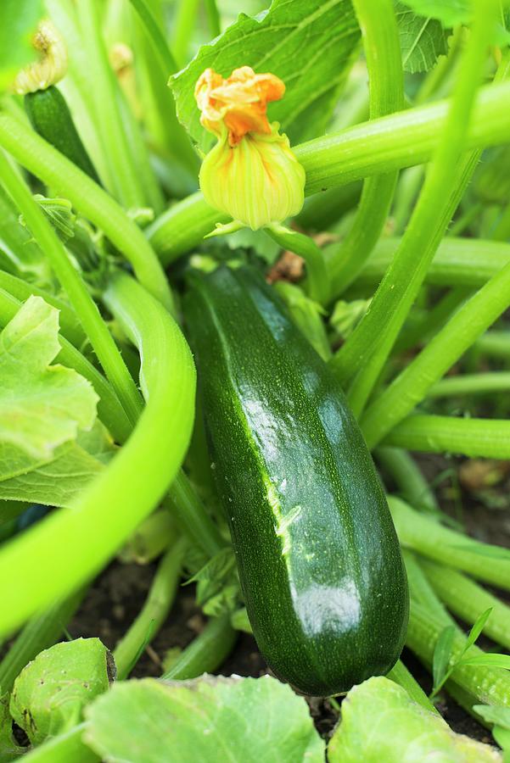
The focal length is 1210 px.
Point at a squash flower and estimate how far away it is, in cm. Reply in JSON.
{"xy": [246, 151], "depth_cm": 53.2}
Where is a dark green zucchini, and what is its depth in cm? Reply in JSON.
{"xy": [297, 491], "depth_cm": 55.0}
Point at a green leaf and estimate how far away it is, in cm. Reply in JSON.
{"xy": [59, 687], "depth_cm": 51.2}
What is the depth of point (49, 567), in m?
0.398
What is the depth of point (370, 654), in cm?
53.0
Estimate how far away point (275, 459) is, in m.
0.561
